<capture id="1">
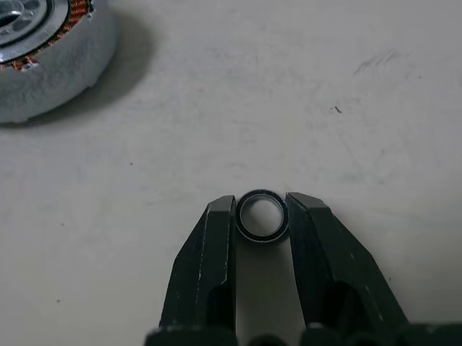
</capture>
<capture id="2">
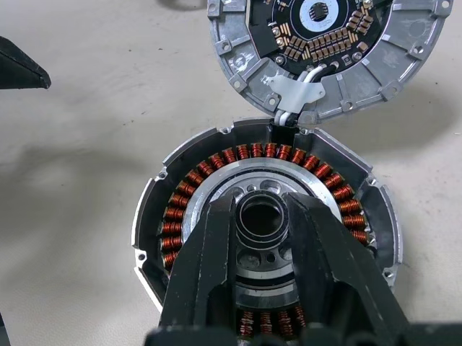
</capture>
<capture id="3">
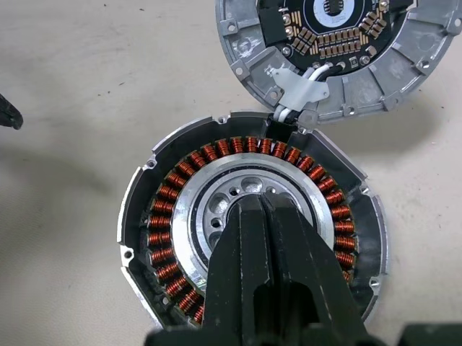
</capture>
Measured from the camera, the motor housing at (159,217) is 10.7 centimetres away.
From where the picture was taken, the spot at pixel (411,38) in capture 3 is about 10.9 centimetres away.
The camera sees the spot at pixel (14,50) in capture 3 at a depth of 15.9 centimetres.
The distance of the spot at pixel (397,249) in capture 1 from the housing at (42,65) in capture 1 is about 14.9 centimetres.
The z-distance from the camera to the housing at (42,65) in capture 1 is 11.1 centimetres.
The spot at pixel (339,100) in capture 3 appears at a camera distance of 11.6 centimetres.
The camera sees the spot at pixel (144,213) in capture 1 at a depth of 10.6 centimetres.
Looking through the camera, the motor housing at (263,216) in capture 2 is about 10.9 centimetres away.
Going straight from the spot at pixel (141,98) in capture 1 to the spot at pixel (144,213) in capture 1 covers 5.8 centimetres.
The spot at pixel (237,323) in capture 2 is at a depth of 9.1 centimetres.
